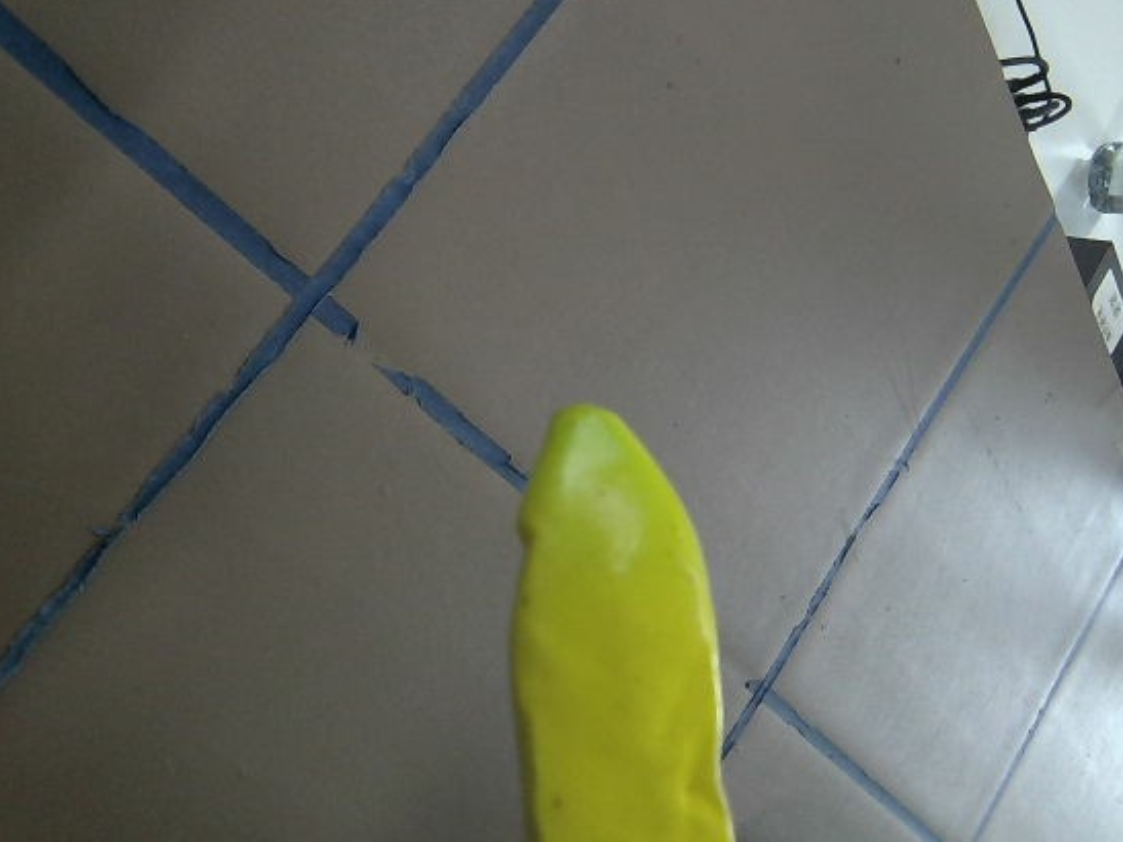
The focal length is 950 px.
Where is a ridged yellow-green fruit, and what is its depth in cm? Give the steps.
Pixel: (614, 635)
Opposite edges: (514, 634), (712, 618)
Size in pixels = sqrt((712 - 514)**2 + (634 - 618)**2) = 199 px
Actual size ~ 3.1 cm
Depth = focal length * actual size / size in pixels = 950 * 3.1 / 199 = 14.8 cm
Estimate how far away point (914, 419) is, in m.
0.625
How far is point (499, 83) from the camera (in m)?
0.389
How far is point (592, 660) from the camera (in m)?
0.142
